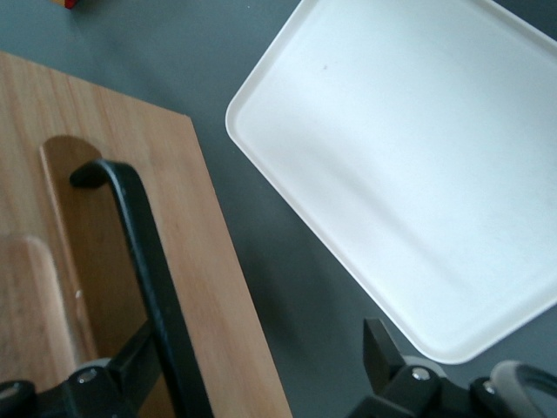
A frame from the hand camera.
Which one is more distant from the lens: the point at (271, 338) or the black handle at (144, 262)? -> The point at (271, 338).
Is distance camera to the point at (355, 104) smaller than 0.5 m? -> Yes.
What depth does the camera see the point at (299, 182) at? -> About 0.390 m.
